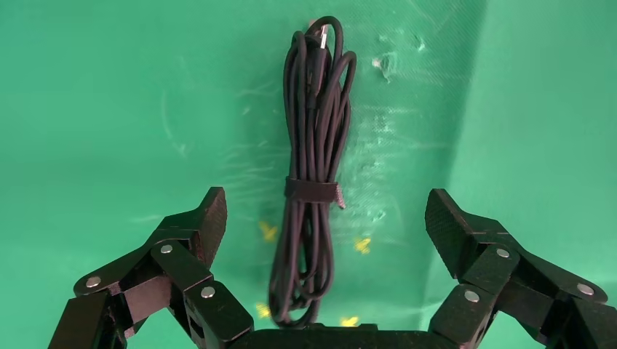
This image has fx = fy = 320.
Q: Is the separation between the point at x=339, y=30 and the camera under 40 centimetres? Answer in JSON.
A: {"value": true}
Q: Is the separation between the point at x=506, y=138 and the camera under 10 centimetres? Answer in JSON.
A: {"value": false}
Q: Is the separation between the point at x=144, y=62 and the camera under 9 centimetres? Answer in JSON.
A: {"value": false}
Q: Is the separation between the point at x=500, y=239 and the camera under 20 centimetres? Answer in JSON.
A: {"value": true}
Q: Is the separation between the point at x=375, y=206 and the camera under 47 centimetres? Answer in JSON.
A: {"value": true}
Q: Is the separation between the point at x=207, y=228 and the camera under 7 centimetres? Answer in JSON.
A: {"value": false}
